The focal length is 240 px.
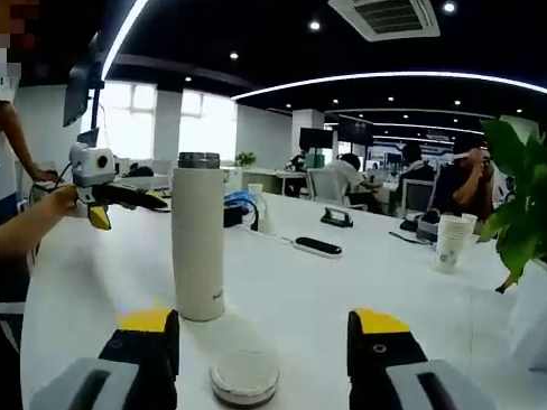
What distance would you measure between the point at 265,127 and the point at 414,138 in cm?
421.6

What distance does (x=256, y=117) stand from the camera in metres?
5.750

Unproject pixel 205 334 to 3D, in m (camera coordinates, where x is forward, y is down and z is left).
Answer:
(0.253, 0.160, 0.082)

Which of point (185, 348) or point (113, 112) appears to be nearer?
point (185, 348)

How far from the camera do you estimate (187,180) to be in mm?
246

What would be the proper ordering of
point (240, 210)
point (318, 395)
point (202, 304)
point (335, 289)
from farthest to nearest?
point (240, 210), point (335, 289), point (202, 304), point (318, 395)

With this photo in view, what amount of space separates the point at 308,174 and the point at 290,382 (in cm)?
247.6

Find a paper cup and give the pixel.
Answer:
[450,243]

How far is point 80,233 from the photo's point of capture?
1.702 ft

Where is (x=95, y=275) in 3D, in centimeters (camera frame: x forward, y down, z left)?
(33.3, 13.0, 32.6)

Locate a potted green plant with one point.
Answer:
[546,203]

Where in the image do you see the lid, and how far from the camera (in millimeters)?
(243, 378), 164 millimeters

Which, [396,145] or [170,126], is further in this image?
[396,145]

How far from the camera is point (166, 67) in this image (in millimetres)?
3604

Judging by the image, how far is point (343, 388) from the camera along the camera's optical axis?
0.579 ft

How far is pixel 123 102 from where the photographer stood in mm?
3738

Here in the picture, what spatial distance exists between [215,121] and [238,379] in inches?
224.57

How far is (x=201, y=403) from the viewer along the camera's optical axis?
0.150 meters

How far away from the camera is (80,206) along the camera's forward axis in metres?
0.334

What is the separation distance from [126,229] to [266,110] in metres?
5.913
